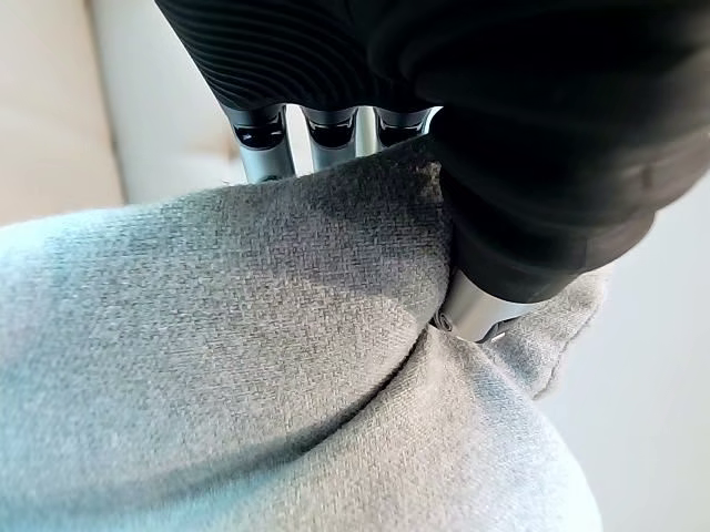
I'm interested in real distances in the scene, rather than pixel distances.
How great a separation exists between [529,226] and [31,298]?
0.323ft

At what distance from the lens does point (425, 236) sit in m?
0.072

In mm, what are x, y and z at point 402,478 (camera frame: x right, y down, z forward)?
(9, 42, 76)

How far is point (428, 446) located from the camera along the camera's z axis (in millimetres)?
81

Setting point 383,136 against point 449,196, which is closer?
point 449,196

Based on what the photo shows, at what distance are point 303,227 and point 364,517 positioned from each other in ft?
0.201

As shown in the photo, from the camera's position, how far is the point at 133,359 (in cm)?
7.3

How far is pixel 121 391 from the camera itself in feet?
0.243

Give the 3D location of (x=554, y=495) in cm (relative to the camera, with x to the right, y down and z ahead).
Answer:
(5.0, 5.4, 9.0)

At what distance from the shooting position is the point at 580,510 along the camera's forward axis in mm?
93

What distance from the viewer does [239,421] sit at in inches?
2.94

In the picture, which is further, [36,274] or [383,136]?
[383,136]

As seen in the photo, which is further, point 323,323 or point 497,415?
point 497,415

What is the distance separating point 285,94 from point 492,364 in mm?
90

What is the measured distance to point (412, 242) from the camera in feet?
0.234

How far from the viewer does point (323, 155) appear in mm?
136

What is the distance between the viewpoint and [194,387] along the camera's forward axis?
2.91 inches

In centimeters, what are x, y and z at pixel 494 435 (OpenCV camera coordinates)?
(3.4, 3.8, 9.0)

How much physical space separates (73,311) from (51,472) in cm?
3.6

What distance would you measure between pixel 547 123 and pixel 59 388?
0.103 meters
